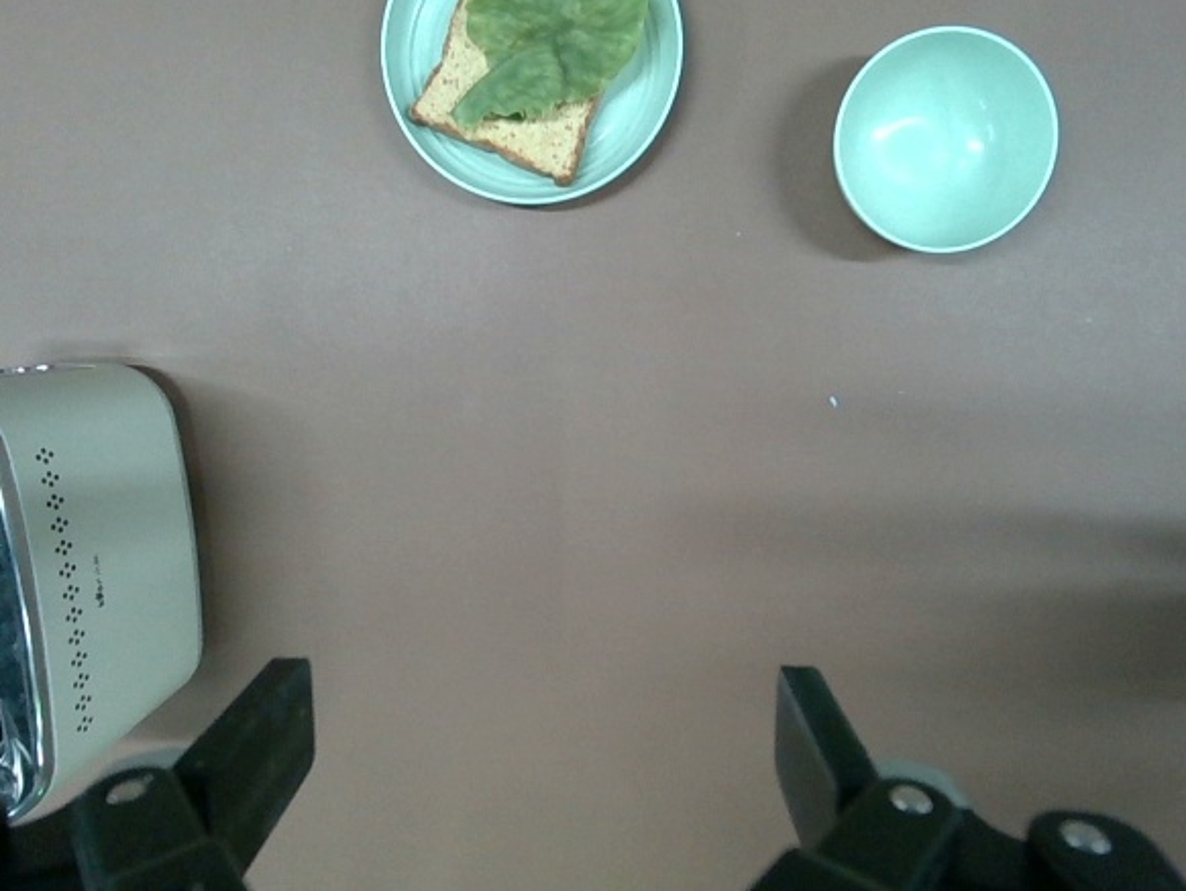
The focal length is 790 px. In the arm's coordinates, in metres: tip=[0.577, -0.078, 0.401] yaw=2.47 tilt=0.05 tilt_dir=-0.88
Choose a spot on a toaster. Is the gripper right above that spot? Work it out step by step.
Toaster: at (70, 635)
Spot straight below the gripper: (609, 453)
Error right in the picture ≈ -0.302 m
Error up in the picture ≈ -0.080 m
Picture right, in the arm's axes = (cos(yaw), sin(yaw)) = (cos(2.47), sin(2.47)) = (-0.783, 0.622)
Picture up, in the arm's axes = (-sin(yaw), cos(yaw)) = (-0.622, -0.783)
Move = error right × picture right + error up × picture up = -0.302 × (-0.783, 0.622) + (-0.080) × (-0.622, -0.783) = (0.286, -0.125) m
Goal = tip + move = (0.577, -0.078) + (0.286, -0.125) = (0.863, -0.203) m
Distance to move = √(0.286² + (-0.125)²) = 0.312 m
Lined up (within 0.02 m)? 0.312 ≥ 0.02, so no
